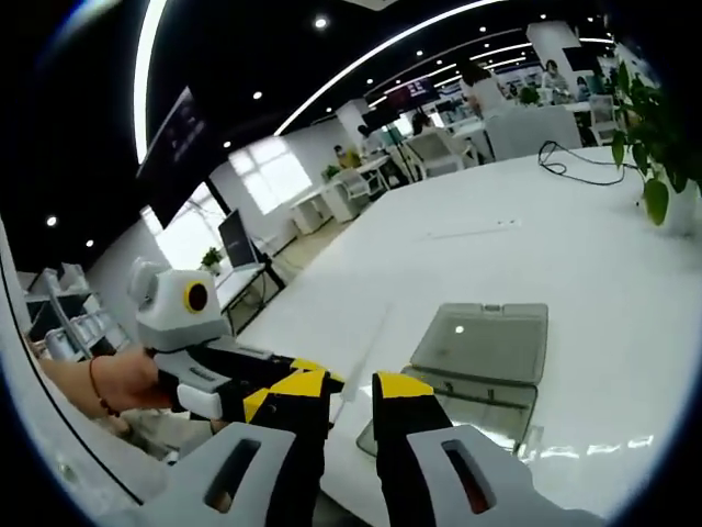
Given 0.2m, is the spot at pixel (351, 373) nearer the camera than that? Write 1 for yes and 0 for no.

0

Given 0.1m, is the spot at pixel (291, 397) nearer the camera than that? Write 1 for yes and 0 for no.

1

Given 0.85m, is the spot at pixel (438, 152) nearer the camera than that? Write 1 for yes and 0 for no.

0

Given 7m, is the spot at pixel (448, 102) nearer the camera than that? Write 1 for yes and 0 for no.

1

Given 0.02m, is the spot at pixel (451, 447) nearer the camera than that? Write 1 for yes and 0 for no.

0

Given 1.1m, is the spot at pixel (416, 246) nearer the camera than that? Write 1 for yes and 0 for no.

1

